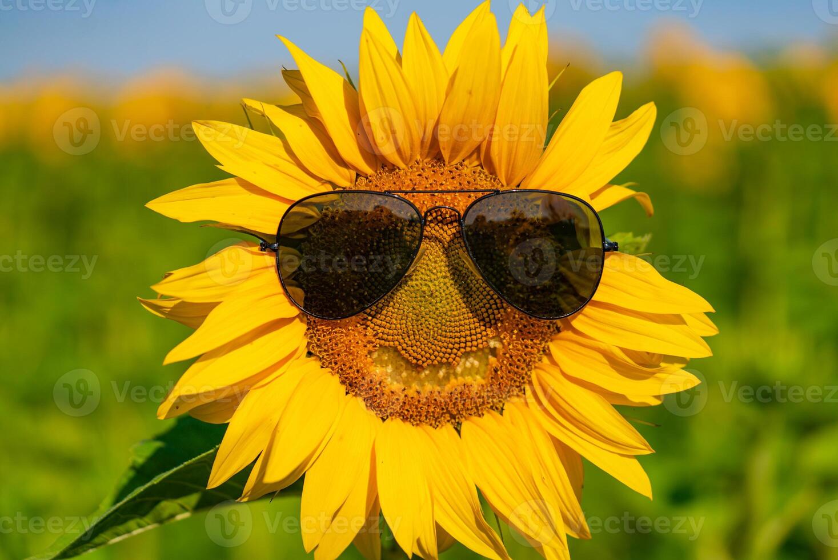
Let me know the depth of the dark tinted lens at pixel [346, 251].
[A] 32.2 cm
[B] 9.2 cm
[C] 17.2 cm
A
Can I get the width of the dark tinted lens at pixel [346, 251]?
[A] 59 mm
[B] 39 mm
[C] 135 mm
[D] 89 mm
A
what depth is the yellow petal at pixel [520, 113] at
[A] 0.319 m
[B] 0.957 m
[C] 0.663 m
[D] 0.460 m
A
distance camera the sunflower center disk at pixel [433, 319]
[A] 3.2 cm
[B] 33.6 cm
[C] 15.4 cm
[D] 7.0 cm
B
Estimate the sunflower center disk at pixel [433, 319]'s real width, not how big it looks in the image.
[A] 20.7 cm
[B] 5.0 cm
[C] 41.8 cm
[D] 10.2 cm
D
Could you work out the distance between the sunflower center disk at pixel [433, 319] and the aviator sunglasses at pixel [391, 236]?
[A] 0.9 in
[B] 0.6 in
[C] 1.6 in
C
